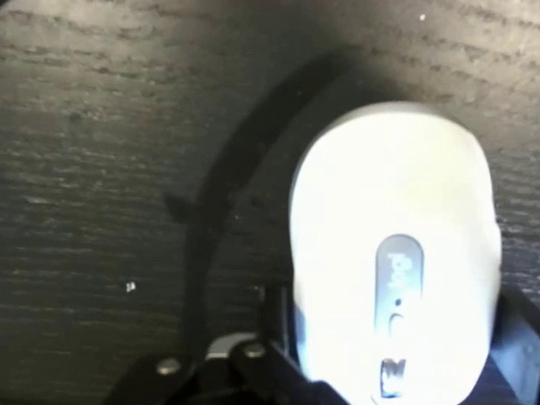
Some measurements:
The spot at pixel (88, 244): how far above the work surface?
0.0 cm
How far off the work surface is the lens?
18.0 cm
